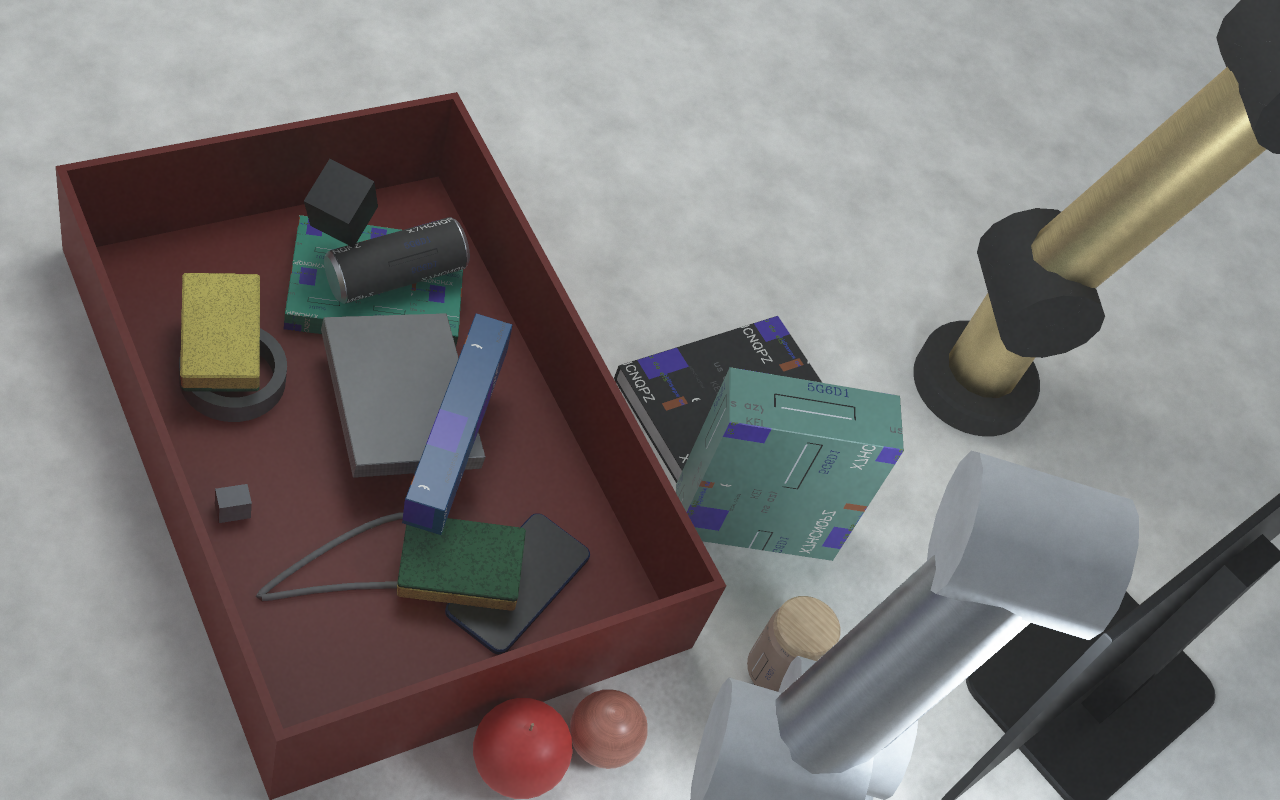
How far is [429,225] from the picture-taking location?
1622 millimetres

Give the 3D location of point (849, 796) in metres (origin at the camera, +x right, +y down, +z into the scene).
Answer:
(0.137, 0.259, 1.084)

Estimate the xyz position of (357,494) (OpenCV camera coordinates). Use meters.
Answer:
(-0.260, 0.087, 1.528)

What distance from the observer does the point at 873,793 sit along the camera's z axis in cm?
135.5

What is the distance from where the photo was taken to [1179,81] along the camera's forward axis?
2156 mm

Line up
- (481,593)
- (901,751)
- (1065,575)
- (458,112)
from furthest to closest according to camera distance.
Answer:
(458,112) > (481,593) > (901,751) > (1065,575)

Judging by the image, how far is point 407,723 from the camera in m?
1.35

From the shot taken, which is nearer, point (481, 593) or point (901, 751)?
point (901, 751)

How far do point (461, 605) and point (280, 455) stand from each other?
22.5 cm

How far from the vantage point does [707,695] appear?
1.50 meters

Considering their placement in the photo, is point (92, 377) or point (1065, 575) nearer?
point (1065, 575)

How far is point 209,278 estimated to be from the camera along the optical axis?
153.8 centimetres

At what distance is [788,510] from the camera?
1.54 metres

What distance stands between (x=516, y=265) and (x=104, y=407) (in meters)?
0.41

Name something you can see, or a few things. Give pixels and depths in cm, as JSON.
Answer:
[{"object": "sponge", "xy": [220, 332], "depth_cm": 151.8}, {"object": "monitor", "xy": [1109, 712], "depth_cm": 154.1}]

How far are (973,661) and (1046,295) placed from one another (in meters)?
0.61

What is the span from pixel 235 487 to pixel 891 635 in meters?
0.68

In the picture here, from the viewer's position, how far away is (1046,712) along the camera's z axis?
130.1 centimetres
